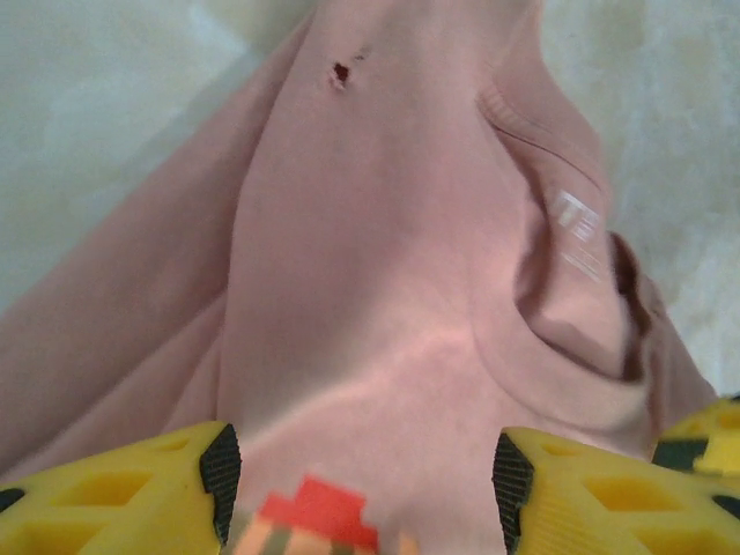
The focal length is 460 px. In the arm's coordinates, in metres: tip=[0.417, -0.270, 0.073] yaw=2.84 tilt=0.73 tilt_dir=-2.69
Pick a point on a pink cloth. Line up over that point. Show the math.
Pink cloth: pixel (374, 272)
Where the gripper would land: (303, 413)
Gap right in the image ≈ 0.021 m
Gap up in the image ≈ 0.038 m
Image right, in the arm's axes = (cos(yaw), sin(yaw)) = (cos(2.84), sin(2.84)) = (-0.955, 0.297)
Image up, in the arm's axes = (-sin(yaw), cos(yaw)) = (-0.297, -0.955)
Move = gap right × image right + gap up × image up = 0.021 × (-0.955, 0.297) + 0.038 × (-0.297, -0.955) = (-0.031, -0.030) m
Target = tip + move = (0.417, -0.270) + (-0.031, -0.030) = (0.386, -0.300) m
Length of the move = √((-0.031)² + (-0.030)²) = 0.043 m
Lined up before moving (within 0.02 m)? 0.043 ≥ 0.02, so no
